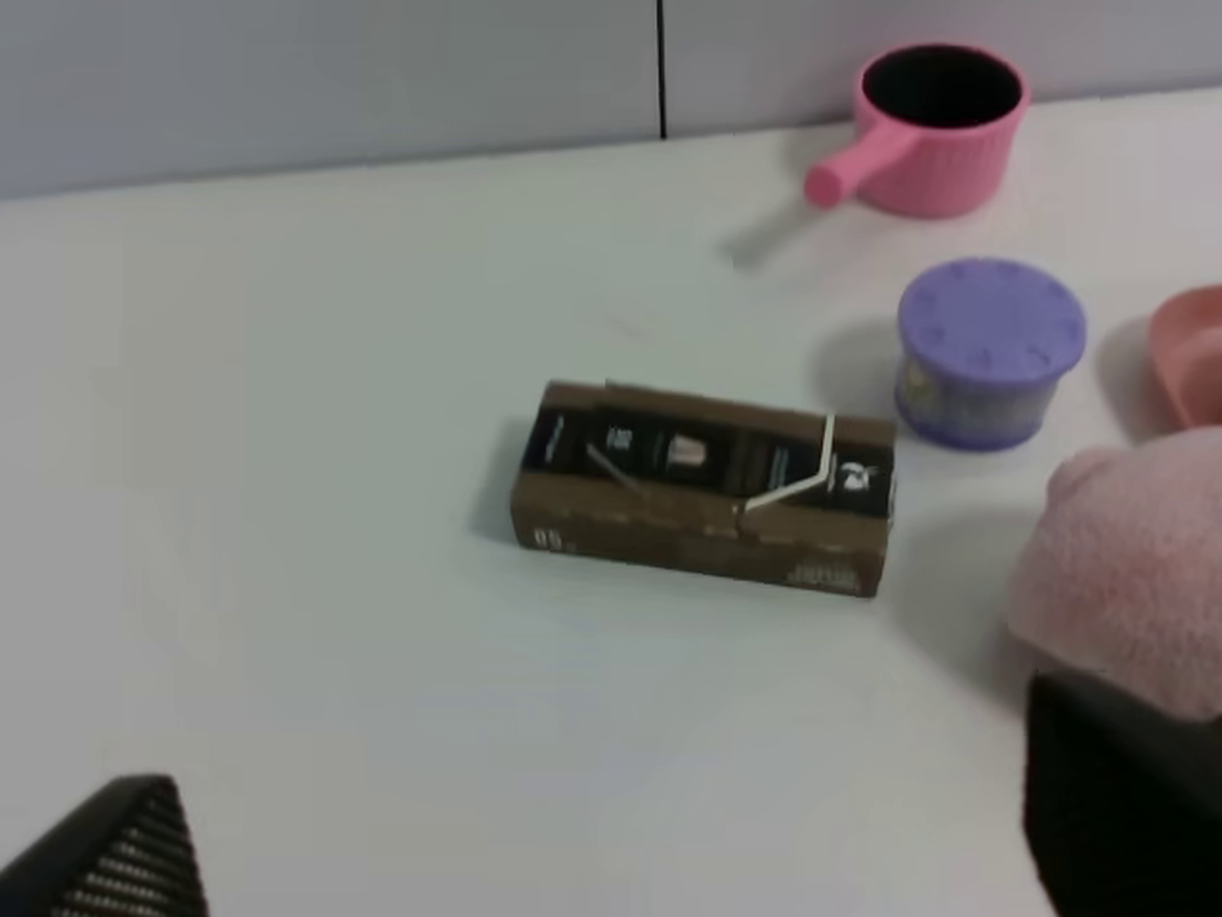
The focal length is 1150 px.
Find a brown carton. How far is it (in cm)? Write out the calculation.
Location: (703, 507)
Endpoints: (524, 457), (892, 511)
Size in pixels = sqrt((892 - 524)^2 + (511 - 457)^2) = 372 px
True size ≈ 15.5 cm
Depth = focal length * true size / size in pixels = 1150 * 15.5 / 372 = 47.9 cm
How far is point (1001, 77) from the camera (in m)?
0.64
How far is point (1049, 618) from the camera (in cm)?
40.8
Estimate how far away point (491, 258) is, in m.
0.65
